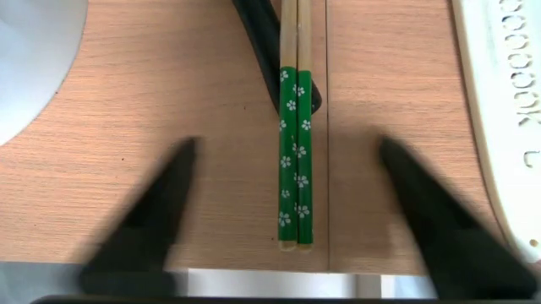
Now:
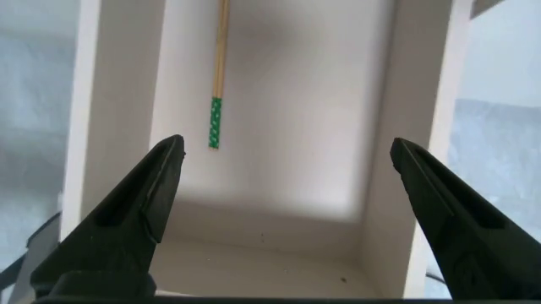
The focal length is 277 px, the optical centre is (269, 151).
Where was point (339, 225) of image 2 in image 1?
out of view
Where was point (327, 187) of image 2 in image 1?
out of view
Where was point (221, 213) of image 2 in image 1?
out of view
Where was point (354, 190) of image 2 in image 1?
out of view
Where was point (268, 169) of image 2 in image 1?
out of view
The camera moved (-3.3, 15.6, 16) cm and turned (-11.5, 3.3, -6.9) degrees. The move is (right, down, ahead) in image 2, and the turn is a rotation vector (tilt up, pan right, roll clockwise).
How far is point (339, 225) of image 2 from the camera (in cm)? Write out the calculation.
Same point in image 1: out of view, so can't triangulate
Depth ≈ 39.1 cm
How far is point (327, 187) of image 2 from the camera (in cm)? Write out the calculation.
Same point in image 1: out of view, so can't triangulate
Depth ≈ 38.8 cm
